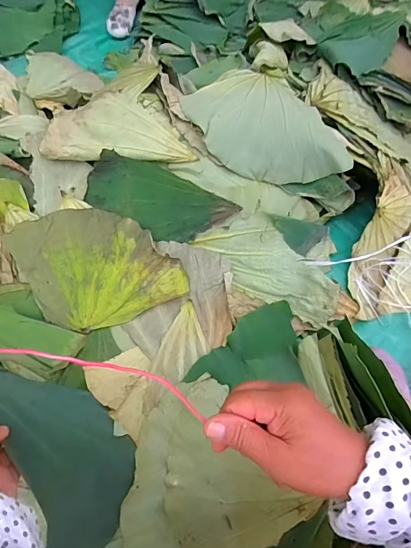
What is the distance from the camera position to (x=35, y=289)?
0.755m

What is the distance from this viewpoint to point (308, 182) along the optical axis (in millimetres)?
859

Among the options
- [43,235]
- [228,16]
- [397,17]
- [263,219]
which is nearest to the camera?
[43,235]

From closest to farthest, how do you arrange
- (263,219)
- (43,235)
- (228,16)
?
(43,235), (263,219), (228,16)

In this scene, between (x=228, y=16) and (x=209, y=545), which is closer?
(x=209, y=545)

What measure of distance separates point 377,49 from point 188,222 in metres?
0.767

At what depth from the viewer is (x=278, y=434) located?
0.288m

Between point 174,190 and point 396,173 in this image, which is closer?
point 174,190

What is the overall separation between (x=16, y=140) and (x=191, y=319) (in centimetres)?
52.5

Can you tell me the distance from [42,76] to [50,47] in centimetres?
15.5

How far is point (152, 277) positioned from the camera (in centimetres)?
83.7

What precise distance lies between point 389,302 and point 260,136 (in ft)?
1.594

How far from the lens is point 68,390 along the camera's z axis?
0.617 metres

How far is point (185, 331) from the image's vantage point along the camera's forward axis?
790 mm

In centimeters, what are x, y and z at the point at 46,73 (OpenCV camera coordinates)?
(-49.2, -62.1, 115.7)

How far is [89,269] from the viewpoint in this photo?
802mm

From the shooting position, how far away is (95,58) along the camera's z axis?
1.285 metres

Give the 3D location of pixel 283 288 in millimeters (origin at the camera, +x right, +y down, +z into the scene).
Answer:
(179, 34, 858)

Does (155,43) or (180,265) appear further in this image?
(155,43)

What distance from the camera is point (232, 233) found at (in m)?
0.841

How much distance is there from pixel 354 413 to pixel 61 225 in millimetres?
664

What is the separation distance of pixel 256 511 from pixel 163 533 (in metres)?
0.180

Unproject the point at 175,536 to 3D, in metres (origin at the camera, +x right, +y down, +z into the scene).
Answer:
(-0.049, 0.436, 0.620)
